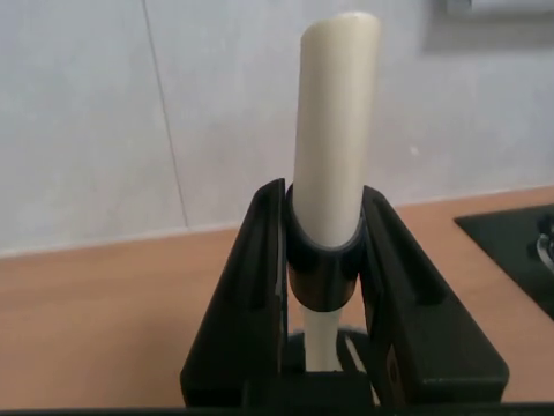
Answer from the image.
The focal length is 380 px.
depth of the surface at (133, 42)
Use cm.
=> I'd say 52.5 cm.
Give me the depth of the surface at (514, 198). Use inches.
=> 31.5 in or so.
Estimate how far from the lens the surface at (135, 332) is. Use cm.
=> 48.8 cm from the camera.
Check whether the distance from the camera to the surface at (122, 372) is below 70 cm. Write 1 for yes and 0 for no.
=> 1
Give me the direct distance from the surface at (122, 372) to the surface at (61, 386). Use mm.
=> About 65 mm.
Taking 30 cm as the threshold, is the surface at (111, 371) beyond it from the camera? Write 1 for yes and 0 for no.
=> 1
